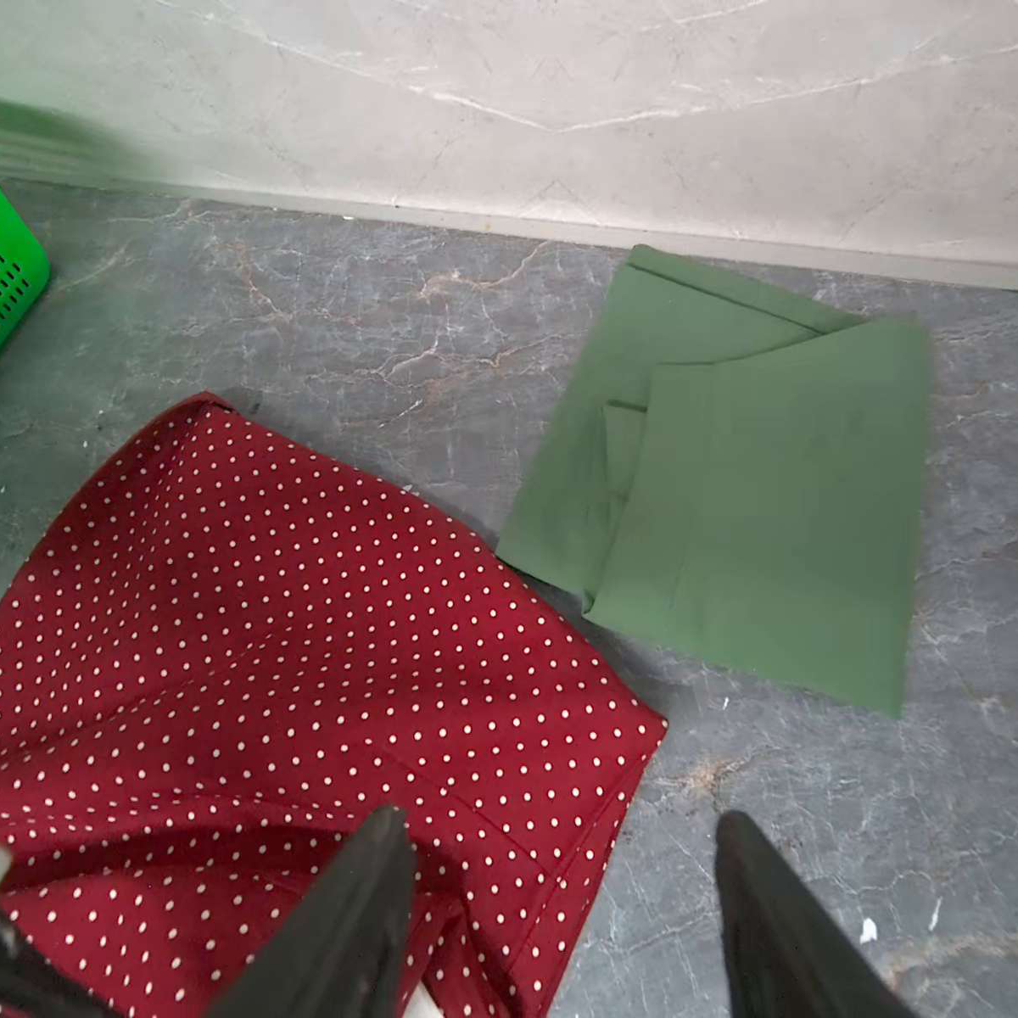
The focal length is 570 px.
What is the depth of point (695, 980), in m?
0.27
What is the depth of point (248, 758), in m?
0.30
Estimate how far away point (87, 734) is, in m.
0.30
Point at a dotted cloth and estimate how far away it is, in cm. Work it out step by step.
Pixel: (258, 655)
Edge pixels: (17, 577), (567, 961)
Size in the image = √((567 − 17)² + (961 − 577)²) = 671 px
Actual size ≈ 37.8 cm
Depth = focal length × actual size / size in the image = 570 × 37.8 / 671 = 32.1 cm
